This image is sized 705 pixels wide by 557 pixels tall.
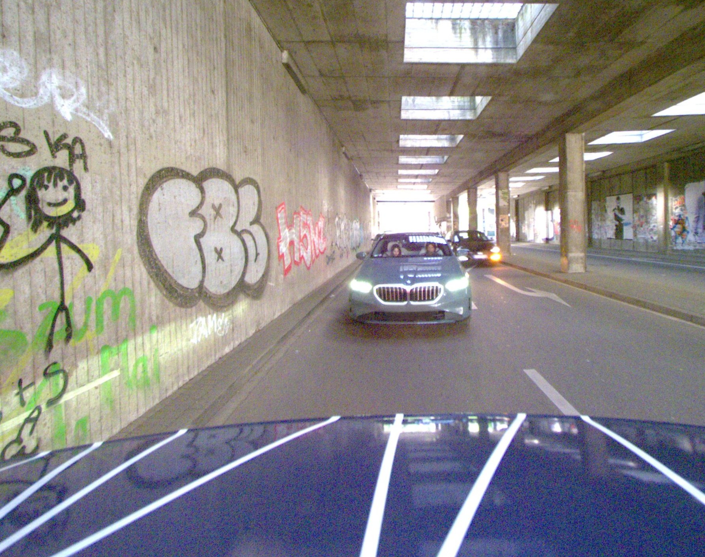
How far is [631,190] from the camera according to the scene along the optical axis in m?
18.1

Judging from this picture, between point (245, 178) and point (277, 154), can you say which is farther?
point (277, 154)

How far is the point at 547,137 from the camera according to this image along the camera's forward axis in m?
10.4

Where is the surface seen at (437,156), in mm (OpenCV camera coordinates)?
(3841, -5419, 15235)

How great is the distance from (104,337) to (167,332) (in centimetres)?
73

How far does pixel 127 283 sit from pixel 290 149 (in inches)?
197

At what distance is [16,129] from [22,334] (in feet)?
3.82

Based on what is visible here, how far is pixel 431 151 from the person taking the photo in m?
14.1

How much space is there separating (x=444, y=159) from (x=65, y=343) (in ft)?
56.3

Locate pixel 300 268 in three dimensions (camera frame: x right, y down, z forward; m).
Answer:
(-1.08, -0.25, 8.23)

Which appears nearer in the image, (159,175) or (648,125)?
(159,175)

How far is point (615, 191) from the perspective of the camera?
19568 mm

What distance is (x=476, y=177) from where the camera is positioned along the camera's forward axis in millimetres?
20849

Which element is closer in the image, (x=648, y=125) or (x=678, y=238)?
(x=648, y=125)

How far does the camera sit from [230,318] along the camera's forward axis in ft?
16.0

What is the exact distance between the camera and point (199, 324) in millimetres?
4176

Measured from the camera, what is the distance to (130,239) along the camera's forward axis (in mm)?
3123

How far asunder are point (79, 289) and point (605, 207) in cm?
2583

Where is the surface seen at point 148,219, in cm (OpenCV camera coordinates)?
(-172, -53, 333)

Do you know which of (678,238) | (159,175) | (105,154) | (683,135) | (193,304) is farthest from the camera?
(678,238)

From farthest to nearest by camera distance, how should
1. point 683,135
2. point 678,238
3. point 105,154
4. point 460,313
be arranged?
1. point 678,238
2. point 683,135
3. point 460,313
4. point 105,154

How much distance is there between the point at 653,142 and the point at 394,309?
14741mm

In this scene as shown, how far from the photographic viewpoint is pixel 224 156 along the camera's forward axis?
4600 millimetres
